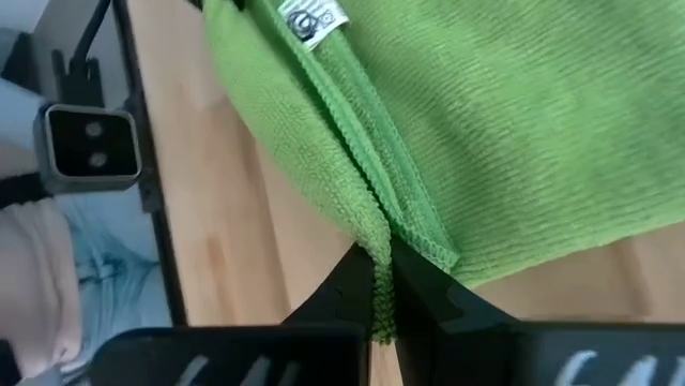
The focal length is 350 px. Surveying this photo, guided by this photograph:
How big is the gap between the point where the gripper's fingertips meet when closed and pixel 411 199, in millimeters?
19

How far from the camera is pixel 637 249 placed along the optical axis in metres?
0.090

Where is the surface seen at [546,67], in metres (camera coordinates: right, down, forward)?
(0.058, -0.036, 0.099)

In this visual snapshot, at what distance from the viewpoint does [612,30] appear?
91 millimetres

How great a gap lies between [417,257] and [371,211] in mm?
20

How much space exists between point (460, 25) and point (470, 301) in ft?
0.287

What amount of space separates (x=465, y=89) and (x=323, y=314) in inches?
3.15

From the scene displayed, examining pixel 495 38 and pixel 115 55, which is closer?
pixel 495 38

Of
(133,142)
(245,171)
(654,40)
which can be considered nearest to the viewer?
(654,40)

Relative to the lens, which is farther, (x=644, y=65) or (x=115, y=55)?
(x=115, y=55)

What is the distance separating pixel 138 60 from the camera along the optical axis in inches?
9.15

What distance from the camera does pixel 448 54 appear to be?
4.28 inches

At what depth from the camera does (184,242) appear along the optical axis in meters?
0.215

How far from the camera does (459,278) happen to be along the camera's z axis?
0.105 meters

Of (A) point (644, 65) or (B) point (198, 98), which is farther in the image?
(B) point (198, 98)

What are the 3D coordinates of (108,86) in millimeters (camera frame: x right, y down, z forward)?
(-155, -70, 223)

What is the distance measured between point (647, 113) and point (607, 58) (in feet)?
0.058

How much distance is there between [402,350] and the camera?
0.080 meters

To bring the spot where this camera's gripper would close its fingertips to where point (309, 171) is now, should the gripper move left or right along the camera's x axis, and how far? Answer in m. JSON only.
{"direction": "left", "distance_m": 0.022}

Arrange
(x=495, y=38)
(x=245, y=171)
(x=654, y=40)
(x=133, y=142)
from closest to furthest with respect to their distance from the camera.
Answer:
1. (x=654, y=40)
2. (x=495, y=38)
3. (x=245, y=171)
4. (x=133, y=142)

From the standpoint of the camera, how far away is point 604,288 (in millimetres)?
95

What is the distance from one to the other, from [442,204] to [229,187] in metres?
0.120

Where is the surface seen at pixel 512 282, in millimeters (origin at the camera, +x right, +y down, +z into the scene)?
(52, 28, 108)

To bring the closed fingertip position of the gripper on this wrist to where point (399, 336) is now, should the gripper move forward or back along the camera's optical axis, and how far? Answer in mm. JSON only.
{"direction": "back", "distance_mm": 27}

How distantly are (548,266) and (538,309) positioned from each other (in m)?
0.014

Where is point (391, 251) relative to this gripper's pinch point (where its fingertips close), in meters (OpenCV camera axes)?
(0.002, -0.003, -0.015)

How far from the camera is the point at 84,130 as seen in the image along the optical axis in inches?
7.78
